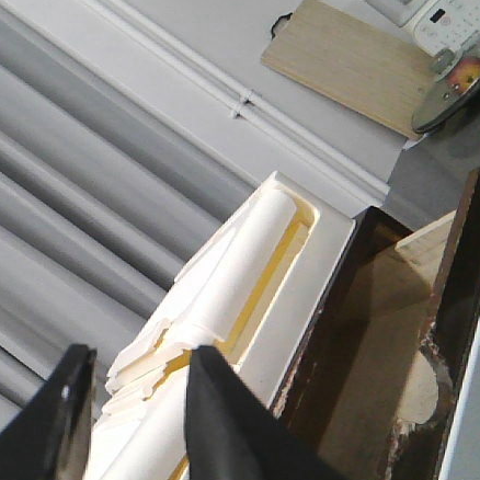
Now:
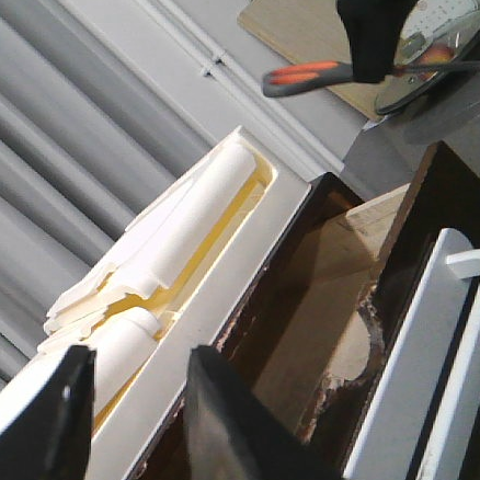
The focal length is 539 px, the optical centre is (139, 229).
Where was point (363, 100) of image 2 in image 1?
[399, 120]
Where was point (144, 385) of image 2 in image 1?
hidden
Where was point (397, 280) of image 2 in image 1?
[456, 313]
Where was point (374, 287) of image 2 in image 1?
[433, 324]
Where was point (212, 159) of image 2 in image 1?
[252, 206]
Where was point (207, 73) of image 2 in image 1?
[237, 115]
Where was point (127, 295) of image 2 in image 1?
[184, 351]
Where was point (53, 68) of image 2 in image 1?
[88, 130]
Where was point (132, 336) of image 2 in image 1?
hidden
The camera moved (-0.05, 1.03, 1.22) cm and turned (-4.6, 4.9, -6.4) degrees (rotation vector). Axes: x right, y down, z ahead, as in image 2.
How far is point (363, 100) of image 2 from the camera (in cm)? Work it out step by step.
Match in image 1: (399, 120)
Lens distortion: small
Corrected for the turn = (399, 120) rotated by (4.6, -4.9, 6.4) degrees = (361, 106)
Disparity in y = 106 - 100 = 6 px, too small to triangulate
Depth by eye ≈ 118.5 cm
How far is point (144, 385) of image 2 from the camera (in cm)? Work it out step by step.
Match in image 1: hidden, so can't triangulate
Depth by eye ≈ 31.4 cm
